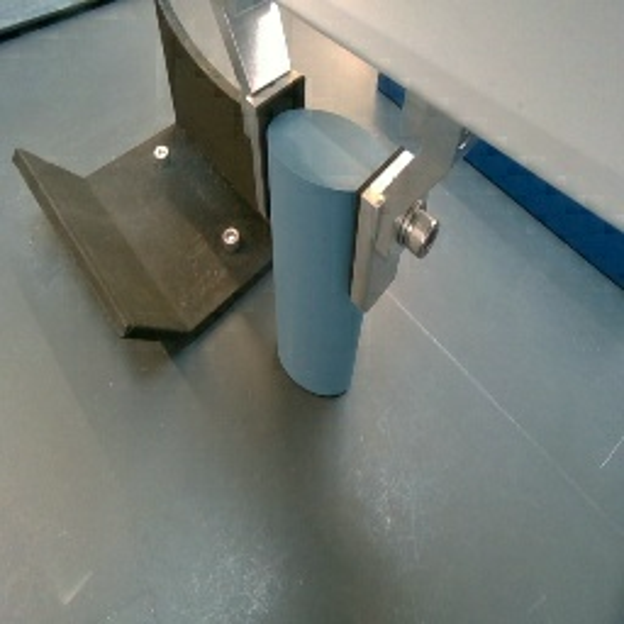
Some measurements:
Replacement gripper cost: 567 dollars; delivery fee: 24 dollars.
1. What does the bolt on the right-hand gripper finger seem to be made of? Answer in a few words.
Shiny metal, perhaps steel
2. Compute the depth difference, the point at column 508, row 571 minus the point at column 301, row 205. I need it in cm.
3.8
3. what depth is the point at column 288, row 517 at
I need it in cm.
16.9
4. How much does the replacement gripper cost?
The replacement gripper costs 567 dollars.
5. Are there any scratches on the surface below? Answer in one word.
Yes
6. what's the gap in depth from the point at column 517, row 125 to the spot at column 330, row 171
I need it in cm.
5.6
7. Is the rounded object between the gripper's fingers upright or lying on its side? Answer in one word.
Upright
8. how far away is the point at column 396, row 232 from the camera in this shot
I need it in cm.
11.8
